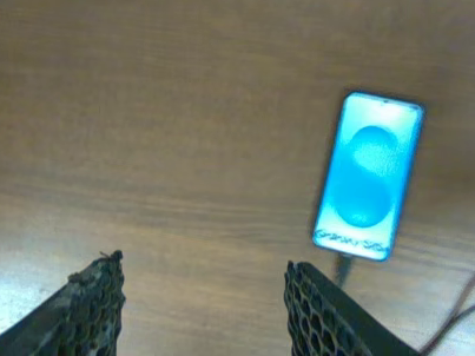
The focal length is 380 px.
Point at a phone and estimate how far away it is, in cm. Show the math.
Position in the image: (380, 119)
Opposite edges: (349, 254), (386, 98)
Size in pixels = sqrt((386 - 349)**2 + (254 - 98)**2) = 160 px
Physical size ~ 15.9 cm
Depth = focal length * physical size / size in pixels = 380 * 15.9 / 160 = 37.8 cm
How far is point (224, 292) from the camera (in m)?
0.398
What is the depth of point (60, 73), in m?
0.424
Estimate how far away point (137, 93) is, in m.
0.414
